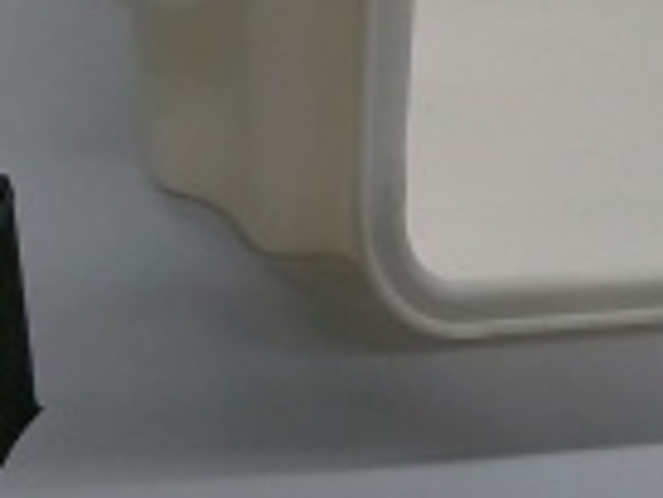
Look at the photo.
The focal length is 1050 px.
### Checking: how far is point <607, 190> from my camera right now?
Approximately 18.6 cm.

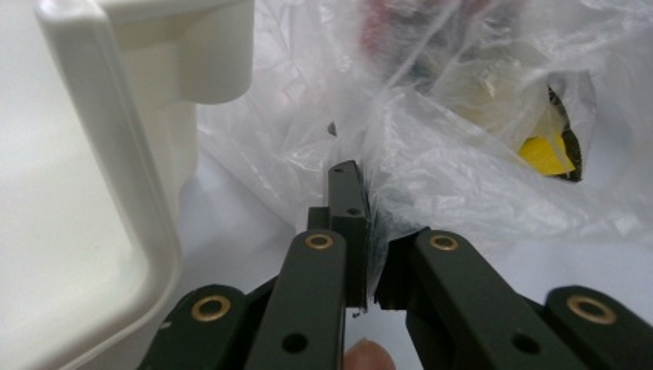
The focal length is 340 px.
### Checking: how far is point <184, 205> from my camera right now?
Approximately 11.8 cm.

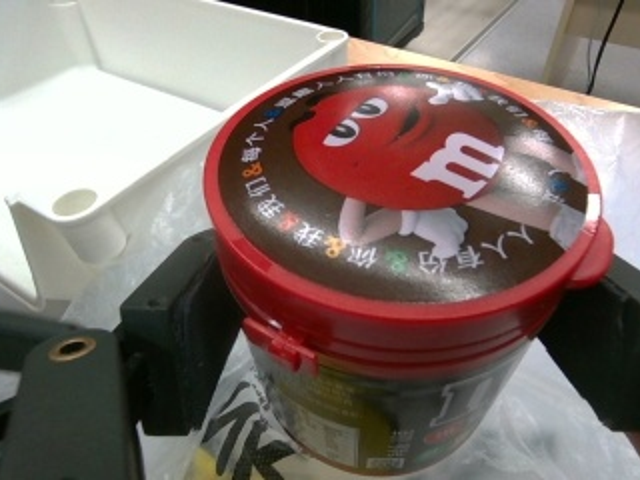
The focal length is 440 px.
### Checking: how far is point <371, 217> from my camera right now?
Approximately 6.7 cm.

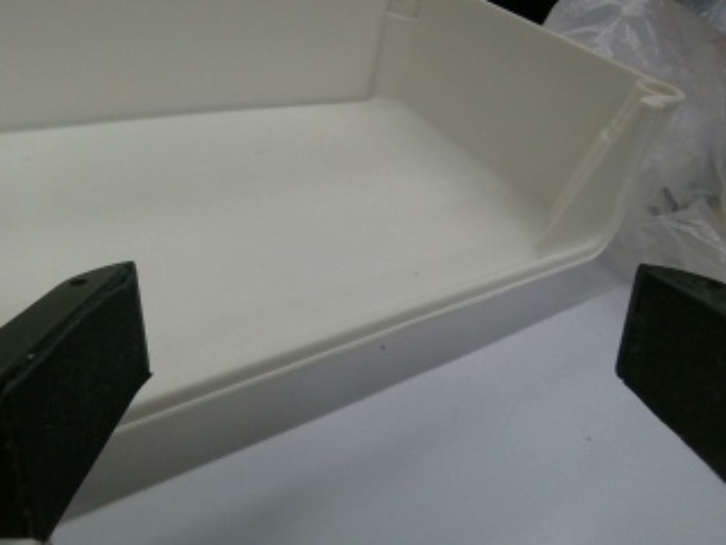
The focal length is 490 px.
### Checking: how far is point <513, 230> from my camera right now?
Approximately 25.6 cm.

